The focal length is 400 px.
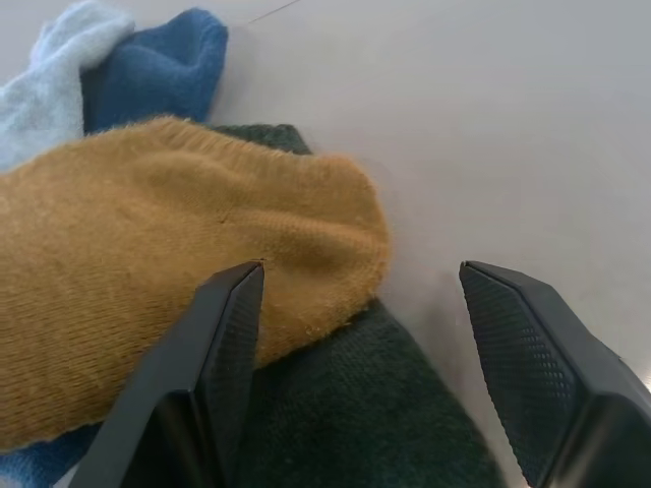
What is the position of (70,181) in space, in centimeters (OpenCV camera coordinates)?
(-7.0, -1.8, 10.8)

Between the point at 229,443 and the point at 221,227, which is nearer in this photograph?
the point at 229,443

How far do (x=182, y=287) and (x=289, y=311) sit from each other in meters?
0.026

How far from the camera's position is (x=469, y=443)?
83 mm

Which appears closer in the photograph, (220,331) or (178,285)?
(220,331)

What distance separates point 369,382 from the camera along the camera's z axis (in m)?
0.091

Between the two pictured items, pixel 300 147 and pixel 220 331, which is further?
pixel 300 147

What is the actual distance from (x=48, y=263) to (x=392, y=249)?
84mm

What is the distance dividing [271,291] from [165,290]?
2.6 cm

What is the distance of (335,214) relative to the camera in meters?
0.120

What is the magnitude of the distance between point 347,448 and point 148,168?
0.095 meters

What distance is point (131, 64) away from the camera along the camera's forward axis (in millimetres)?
164

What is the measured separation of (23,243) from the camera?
0.300ft

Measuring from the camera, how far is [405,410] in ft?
0.288

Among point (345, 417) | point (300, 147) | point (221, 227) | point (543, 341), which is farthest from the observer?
point (300, 147)

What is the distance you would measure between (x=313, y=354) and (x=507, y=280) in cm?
4.7

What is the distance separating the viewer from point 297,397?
0.091 m

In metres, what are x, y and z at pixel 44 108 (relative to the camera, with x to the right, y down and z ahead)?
(-0.110, -0.054, 0.153)

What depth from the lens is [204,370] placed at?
61mm

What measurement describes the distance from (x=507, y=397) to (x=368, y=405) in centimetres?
2.9

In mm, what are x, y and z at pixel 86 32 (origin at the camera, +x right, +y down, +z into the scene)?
(-104, -94, 171)

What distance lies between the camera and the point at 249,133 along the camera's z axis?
0.149 metres

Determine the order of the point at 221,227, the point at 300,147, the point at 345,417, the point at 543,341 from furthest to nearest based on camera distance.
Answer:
the point at 300,147, the point at 221,227, the point at 345,417, the point at 543,341
